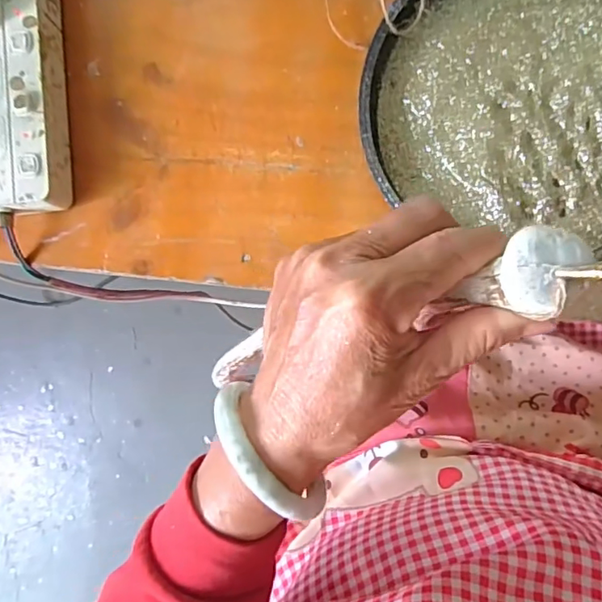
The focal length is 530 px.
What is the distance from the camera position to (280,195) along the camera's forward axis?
1.304 ft

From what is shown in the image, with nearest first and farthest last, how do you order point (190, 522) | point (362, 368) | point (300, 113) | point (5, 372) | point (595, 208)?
point (362, 368), point (190, 522), point (595, 208), point (300, 113), point (5, 372)

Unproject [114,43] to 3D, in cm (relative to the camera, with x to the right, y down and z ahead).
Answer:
(-13.9, -19.7, 43.7)

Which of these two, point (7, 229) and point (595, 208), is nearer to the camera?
point (595, 208)

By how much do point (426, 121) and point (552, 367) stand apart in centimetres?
24.1

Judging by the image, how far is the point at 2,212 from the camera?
0.415m

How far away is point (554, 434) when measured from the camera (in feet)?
1.282

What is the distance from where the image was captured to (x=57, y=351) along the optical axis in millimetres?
1086

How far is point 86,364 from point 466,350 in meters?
1.009

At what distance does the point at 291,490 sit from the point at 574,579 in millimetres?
152

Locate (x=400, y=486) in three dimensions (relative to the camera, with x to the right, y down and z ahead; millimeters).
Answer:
(74, 135, 367)

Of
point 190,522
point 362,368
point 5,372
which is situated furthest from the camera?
point 5,372

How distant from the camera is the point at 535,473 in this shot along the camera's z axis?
0.341 metres

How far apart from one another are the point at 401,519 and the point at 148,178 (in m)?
0.307

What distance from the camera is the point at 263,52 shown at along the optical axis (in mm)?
407

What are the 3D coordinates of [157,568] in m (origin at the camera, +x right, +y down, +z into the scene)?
(-0.062, 0.120, 0.238)

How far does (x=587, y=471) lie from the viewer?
13.99 inches

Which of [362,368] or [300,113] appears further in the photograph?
[300,113]

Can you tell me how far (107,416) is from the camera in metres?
1.087

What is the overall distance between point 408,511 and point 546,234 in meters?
0.223

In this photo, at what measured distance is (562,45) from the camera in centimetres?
35.3

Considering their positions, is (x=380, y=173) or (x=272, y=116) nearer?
(x=380, y=173)

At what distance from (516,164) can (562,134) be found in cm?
3.7
